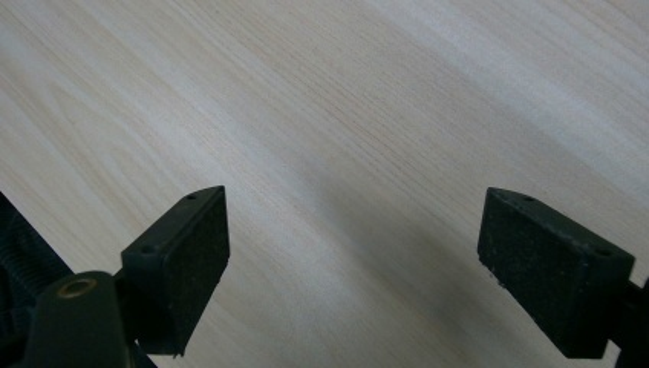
The distance from the camera to pixel (123, 37) is 160 millimetres.
From the lens, pixel (149, 272) is about 63 millimetres away.
The range from the camera to pixel (632, 189) is 117 millimetres.
The camera is separated from pixel (159, 22) by 156 millimetres.
Comparing pixel (92, 117) with pixel (444, 126), the nearer to the camera is pixel (444, 126).
Relative to the camera, pixel (634, 247) sits at a depth of 118 millimetres.
